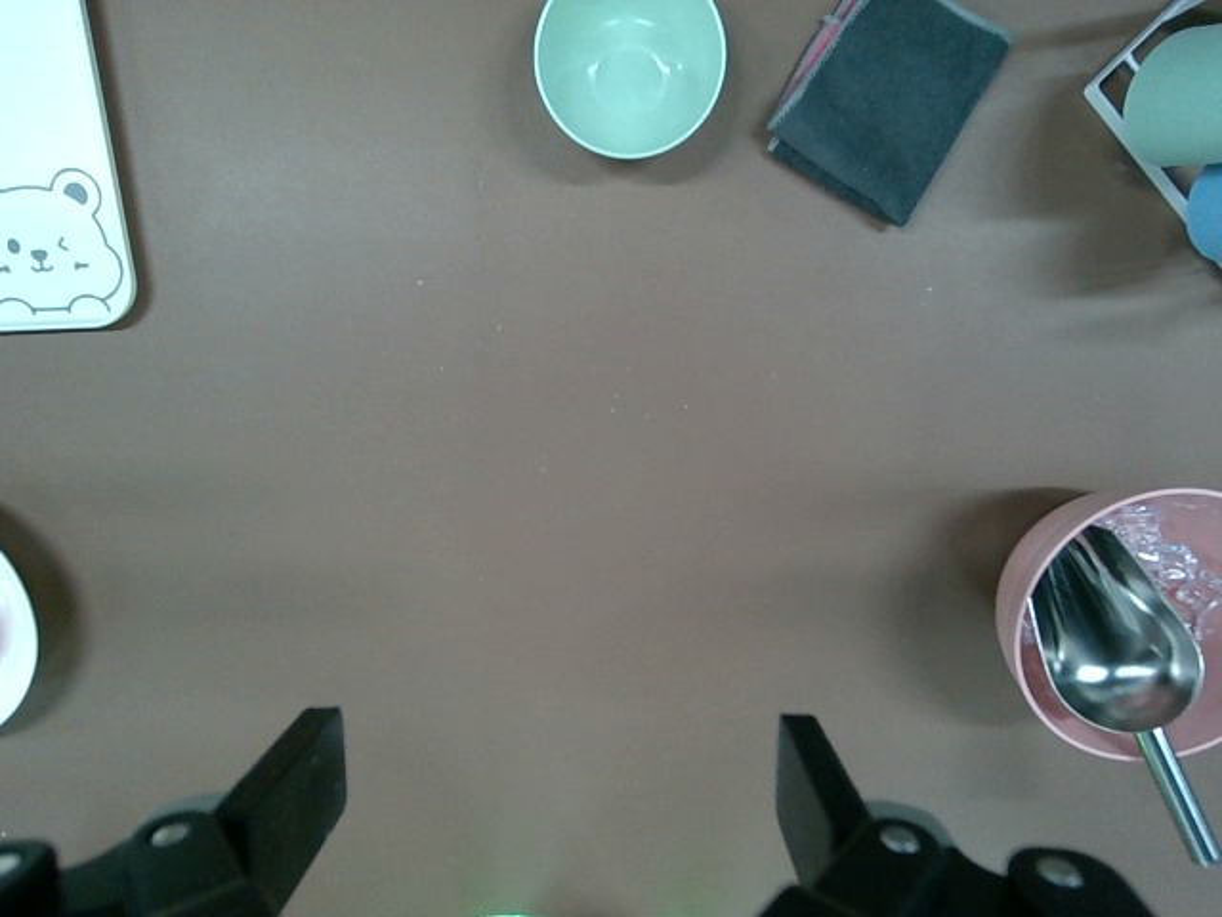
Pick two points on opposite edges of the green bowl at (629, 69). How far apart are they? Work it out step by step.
Physical span ≈ 12.2 cm
Edges: (535, 80), (722, 80)
Apparent span = 722 − 535 = 187 px
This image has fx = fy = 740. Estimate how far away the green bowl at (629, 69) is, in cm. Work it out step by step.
Distance from the camera = focal length × physical span ÷ apparent span = 740 × 12.2 ÷ 187 = 48.3 cm
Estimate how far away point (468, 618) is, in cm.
59.5
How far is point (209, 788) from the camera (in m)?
0.629
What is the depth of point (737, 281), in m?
0.539
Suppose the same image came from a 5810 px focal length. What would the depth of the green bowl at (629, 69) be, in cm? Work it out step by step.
Distance from the camera = focal length × physical span ÷ apparent span = 5810 × 12.2 ÷ 187 = 379.0 cm
